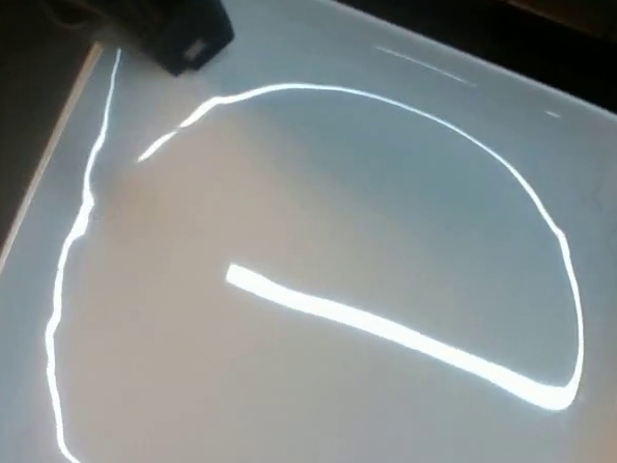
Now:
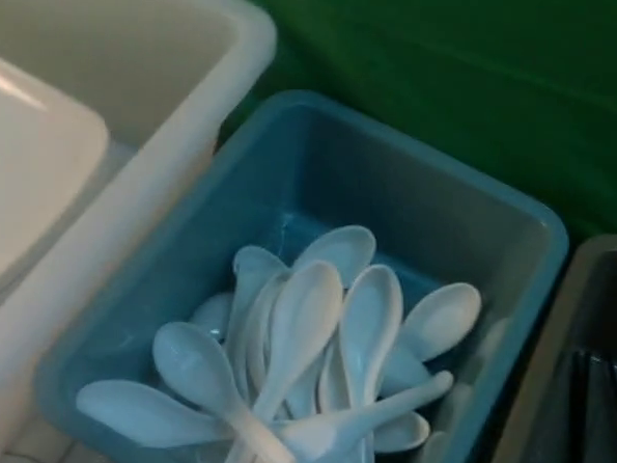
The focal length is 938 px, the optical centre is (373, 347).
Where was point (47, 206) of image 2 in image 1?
out of view
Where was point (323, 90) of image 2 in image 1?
out of view
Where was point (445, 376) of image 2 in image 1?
out of view
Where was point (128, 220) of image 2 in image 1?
out of view
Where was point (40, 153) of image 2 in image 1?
out of view
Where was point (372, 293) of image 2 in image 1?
out of view
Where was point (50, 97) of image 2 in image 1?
out of view
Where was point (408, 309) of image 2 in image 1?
out of view
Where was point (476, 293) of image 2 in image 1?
out of view
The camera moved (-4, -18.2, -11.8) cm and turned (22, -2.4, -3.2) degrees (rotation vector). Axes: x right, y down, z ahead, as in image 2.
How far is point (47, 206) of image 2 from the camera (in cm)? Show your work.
In image 1: out of view, so can't triangulate
Depth ≈ 60.0 cm
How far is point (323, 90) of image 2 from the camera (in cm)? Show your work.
In image 1: out of view, so can't triangulate
Depth ≈ 64.7 cm
